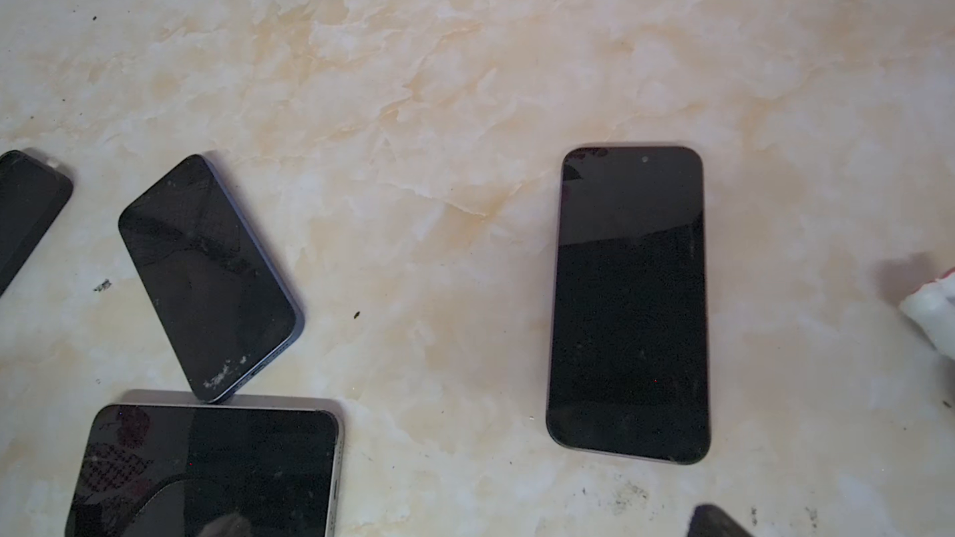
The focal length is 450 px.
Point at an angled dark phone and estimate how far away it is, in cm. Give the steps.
Pixel: (630, 321)
Endpoints: (628, 147), (628, 455)
Span in the image = 455 - 147 = 308 px
Actual span ~ 14.5 cm
Depth = focal length * actual span / span in the image = 450 * 14.5 / 308 = 21.2 cm
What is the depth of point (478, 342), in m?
0.23
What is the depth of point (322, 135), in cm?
29.4
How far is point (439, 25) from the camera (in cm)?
30.4
